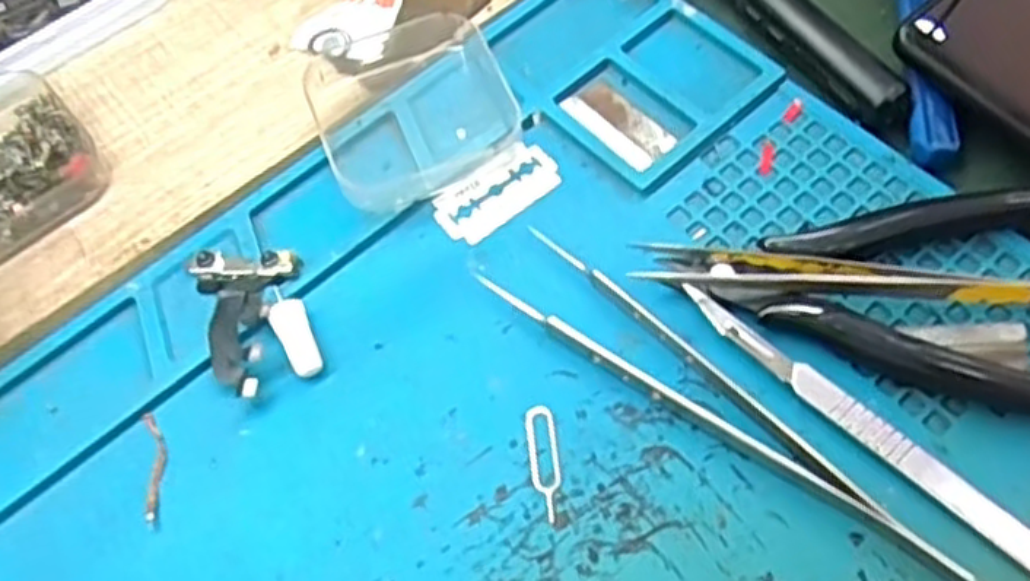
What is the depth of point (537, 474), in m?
0.264
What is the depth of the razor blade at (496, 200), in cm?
31.3
